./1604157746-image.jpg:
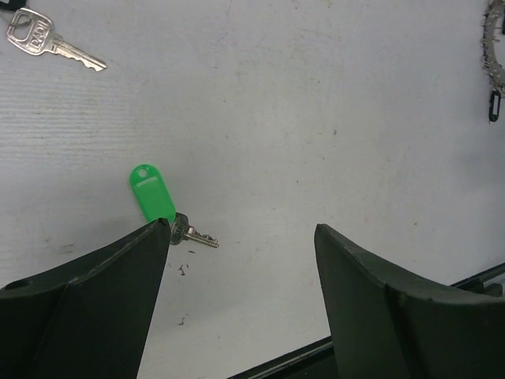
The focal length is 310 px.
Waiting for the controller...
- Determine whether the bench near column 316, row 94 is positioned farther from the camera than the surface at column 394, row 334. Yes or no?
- Yes.
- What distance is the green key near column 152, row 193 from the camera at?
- 22.6 cm.
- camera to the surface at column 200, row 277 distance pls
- 25.5 cm.
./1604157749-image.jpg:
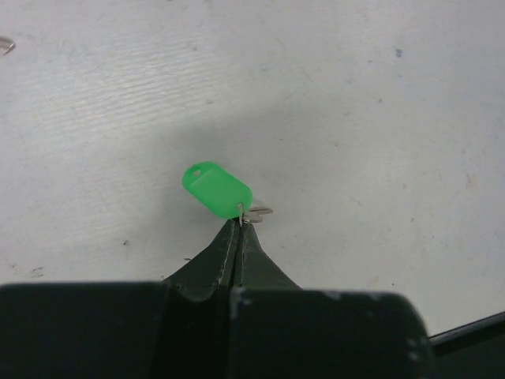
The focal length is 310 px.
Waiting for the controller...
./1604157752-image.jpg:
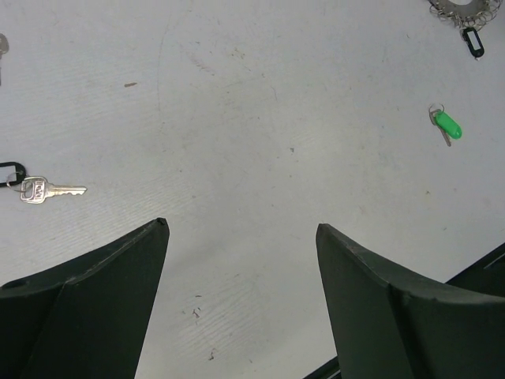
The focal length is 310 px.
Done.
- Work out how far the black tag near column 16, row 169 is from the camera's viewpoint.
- 27.5 cm.
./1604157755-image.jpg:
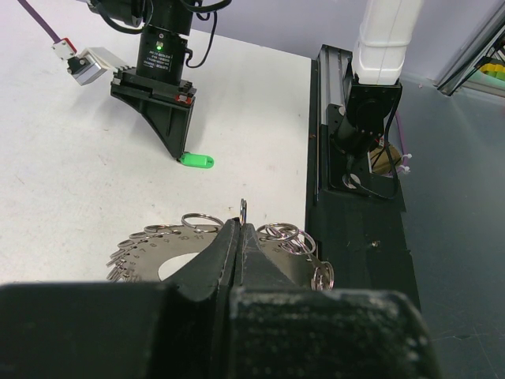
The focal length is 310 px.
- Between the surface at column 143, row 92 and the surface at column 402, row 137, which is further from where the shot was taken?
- The surface at column 402, row 137.
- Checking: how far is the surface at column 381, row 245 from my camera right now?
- 43.8 cm.
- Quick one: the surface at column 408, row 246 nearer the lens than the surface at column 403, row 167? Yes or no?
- Yes.
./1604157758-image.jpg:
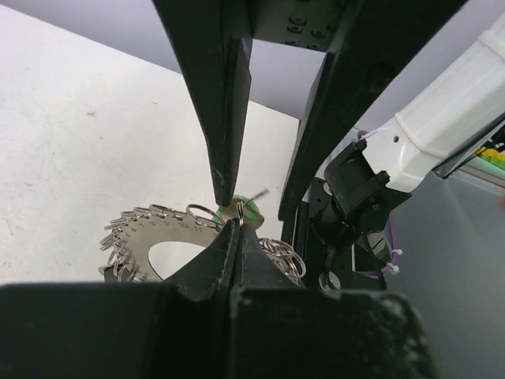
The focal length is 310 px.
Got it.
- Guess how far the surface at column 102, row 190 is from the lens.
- 38.6 cm.
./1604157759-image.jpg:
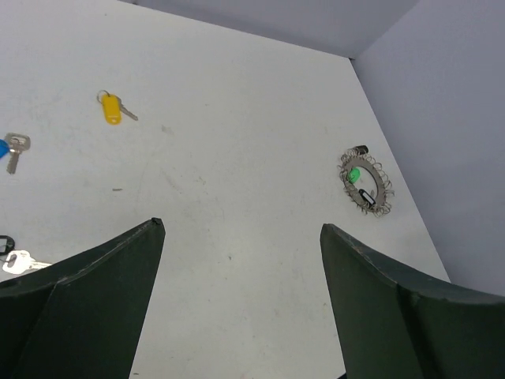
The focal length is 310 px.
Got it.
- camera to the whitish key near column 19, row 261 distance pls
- 32.9 cm.
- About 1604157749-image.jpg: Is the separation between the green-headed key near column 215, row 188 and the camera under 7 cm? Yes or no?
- No.
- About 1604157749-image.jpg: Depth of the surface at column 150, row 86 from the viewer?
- 17.0 cm.
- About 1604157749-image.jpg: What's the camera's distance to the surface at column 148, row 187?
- 18.2 cm.
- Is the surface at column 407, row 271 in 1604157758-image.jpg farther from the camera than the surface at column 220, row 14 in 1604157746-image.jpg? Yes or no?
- Yes.
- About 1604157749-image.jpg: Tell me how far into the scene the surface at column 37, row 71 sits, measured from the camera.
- 15.8 cm.
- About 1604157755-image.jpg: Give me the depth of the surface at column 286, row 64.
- 65.0 cm.
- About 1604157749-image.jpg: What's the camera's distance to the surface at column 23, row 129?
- 16.3 cm.
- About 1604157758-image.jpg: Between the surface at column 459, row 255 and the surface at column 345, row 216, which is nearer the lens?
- The surface at column 345, row 216.
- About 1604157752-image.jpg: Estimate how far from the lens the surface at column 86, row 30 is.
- 31.4 cm.
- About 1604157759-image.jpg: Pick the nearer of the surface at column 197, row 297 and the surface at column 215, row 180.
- The surface at column 197, row 297.
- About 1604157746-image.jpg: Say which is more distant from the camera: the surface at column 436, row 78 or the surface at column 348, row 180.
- The surface at column 436, row 78.
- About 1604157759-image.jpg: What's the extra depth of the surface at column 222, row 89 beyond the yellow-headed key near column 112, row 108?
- 13.7 cm.
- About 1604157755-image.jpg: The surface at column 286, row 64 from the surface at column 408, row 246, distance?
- 43.1 cm.
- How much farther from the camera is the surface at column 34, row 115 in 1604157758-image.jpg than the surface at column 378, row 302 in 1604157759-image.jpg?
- 34.3 cm.
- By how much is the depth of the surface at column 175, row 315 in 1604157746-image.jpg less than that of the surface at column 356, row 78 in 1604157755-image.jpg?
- 15.8 cm.
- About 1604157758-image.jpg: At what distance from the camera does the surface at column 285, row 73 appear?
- 59.9 cm.
